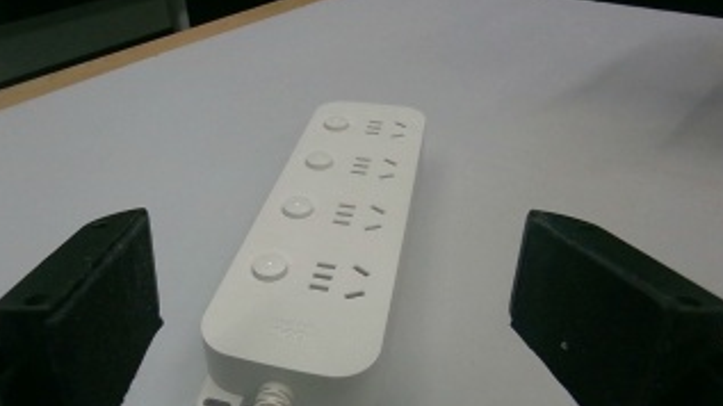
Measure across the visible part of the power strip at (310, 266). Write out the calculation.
True span ~ 6.7 cm
Edges: (239, 254), (394, 281)
Apparent span = sqrt((394 - 239)**2 + (281 - 254)**2) = 157 px
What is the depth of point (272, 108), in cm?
38.7
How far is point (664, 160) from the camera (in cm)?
30.4
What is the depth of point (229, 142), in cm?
34.9
